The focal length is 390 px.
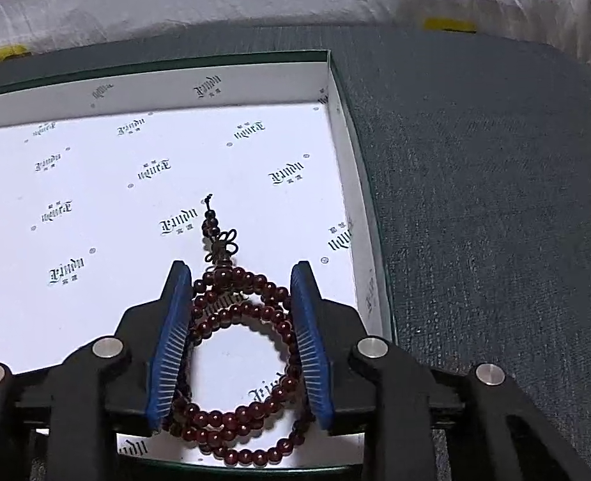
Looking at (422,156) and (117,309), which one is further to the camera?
(422,156)

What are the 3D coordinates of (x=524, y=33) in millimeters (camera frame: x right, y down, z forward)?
(304, -242, 390)

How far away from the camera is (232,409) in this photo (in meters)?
0.128

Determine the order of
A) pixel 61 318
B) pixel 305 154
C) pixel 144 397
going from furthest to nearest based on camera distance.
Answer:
pixel 305 154 → pixel 61 318 → pixel 144 397

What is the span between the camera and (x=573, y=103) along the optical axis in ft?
0.869

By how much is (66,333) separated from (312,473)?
0.381 ft

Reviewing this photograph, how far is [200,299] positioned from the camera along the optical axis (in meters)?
0.147

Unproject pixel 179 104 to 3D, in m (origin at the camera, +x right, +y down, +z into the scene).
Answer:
(-0.074, -0.087, 0.235)

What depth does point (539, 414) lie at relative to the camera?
6.4 centimetres

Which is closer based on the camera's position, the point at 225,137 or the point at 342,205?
the point at 342,205

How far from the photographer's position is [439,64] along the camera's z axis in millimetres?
302

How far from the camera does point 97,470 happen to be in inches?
1.94

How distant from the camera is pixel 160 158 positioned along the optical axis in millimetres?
209

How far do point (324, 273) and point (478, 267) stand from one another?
7.3cm

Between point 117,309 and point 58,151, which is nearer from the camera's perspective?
point 117,309

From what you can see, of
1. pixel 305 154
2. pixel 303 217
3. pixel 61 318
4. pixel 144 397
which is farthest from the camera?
pixel 305 154

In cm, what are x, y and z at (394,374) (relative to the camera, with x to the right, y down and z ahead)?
(2.1, 2.8, 7.8)

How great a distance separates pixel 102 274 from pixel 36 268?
0.126ft

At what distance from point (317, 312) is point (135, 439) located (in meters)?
0.084

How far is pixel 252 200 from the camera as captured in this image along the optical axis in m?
0.190

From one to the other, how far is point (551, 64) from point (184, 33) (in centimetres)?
40.0

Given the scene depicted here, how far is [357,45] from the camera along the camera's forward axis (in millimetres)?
329

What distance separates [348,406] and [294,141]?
0.552ft
